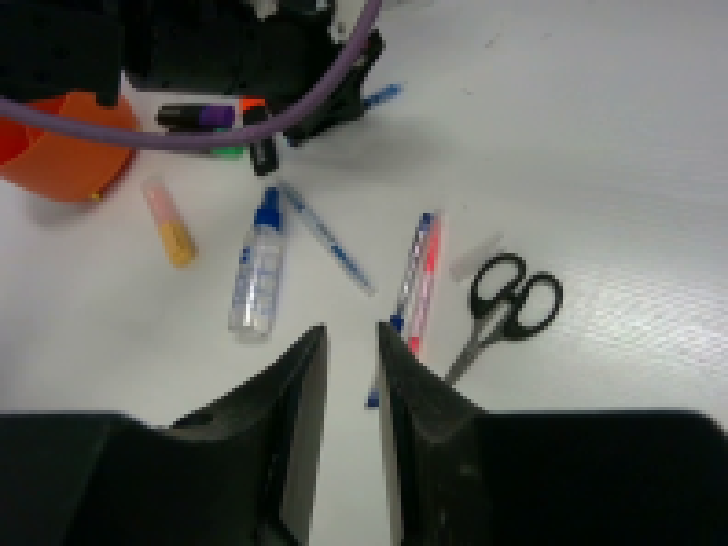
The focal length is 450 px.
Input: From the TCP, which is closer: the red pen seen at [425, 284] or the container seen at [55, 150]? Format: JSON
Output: {"estimate": "red pen"}
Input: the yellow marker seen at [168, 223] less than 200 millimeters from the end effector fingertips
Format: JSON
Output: {"estimate": false}
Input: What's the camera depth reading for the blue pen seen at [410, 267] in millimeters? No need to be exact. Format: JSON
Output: {"estimate_mm": 337}
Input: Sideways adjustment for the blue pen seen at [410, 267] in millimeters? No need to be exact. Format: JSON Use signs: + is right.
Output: {"right_mm": 39}
